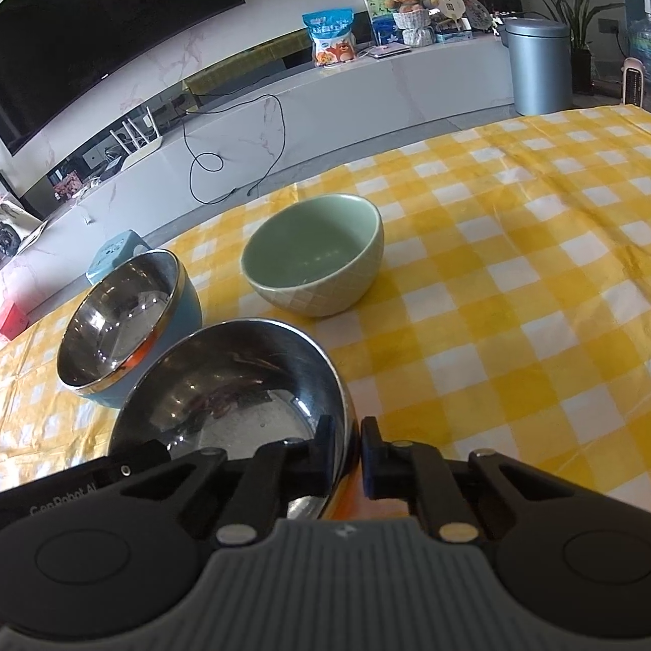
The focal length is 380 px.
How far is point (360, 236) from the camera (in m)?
0.26
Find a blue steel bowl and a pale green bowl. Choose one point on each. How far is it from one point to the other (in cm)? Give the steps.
Blue steel bowl: at (142, 308), depth ≈ 26.8 cm
Pale green bowl: at (313, 258), depth ≈ 28.2 cm
Gap across the image ≈ 14.2 cm
Depth gap = 28.2 - 26.8 = 1.4 cm
Straight-line distance = √(gap across the image² + depth gap²) = √(14.2² + 1.4²) = 14.3 cm
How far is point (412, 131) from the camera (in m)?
1.29
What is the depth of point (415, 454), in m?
0.09
